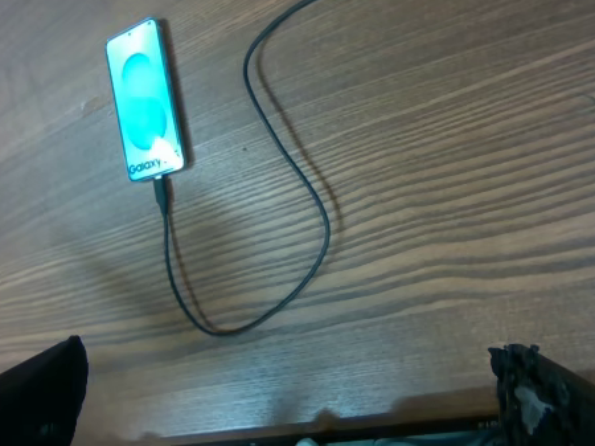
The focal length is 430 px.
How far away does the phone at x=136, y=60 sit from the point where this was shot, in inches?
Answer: 16.2 in
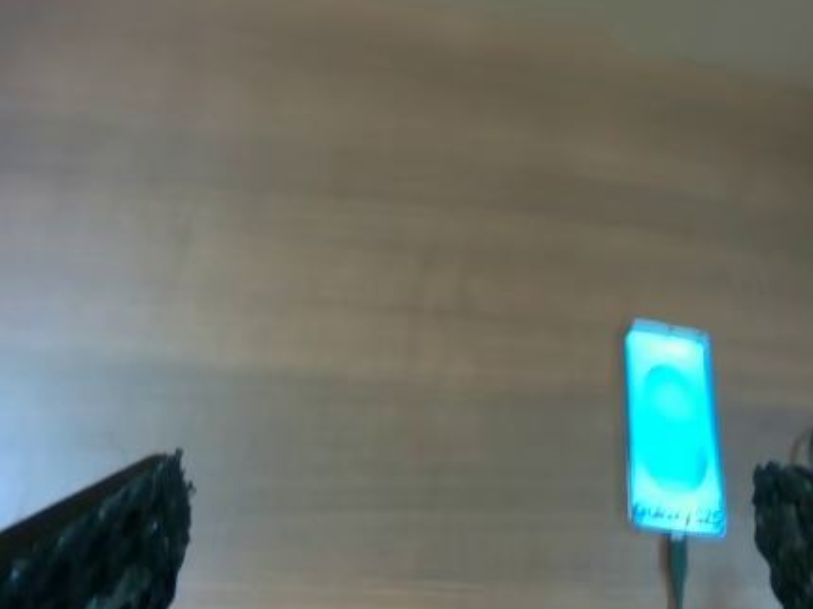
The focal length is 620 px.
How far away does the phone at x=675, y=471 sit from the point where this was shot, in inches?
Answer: 16.9 in
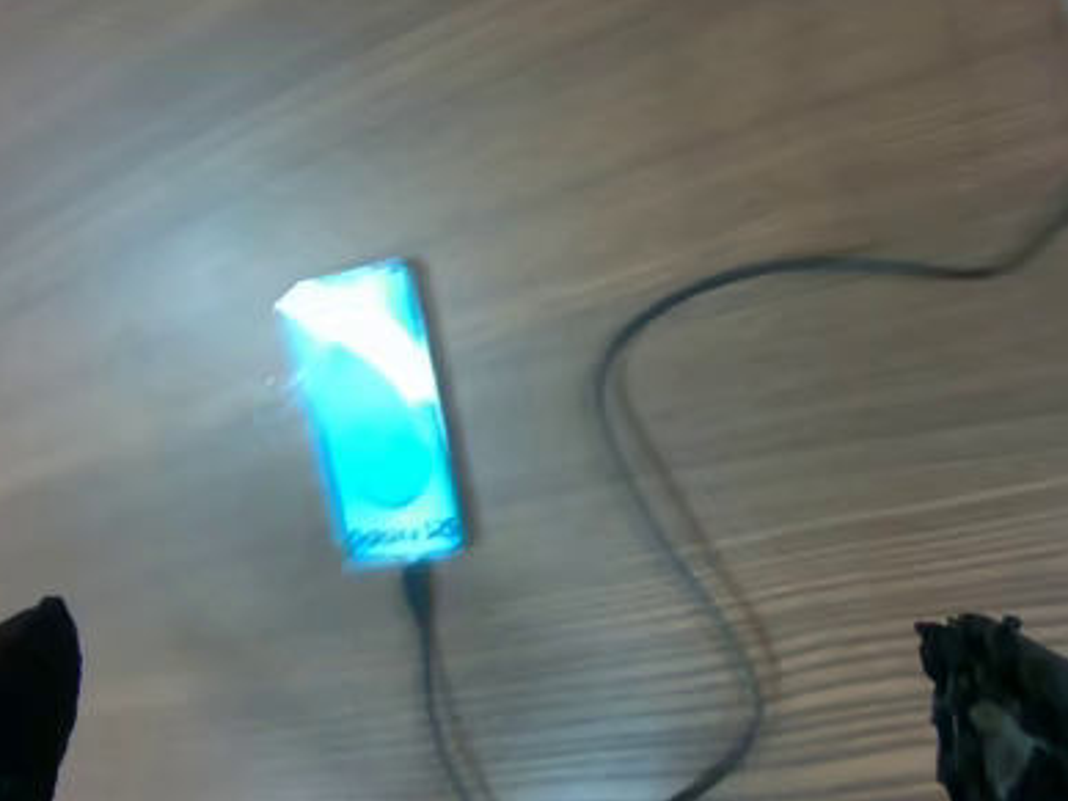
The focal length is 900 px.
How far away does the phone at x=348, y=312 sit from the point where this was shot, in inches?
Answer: 17.7 in
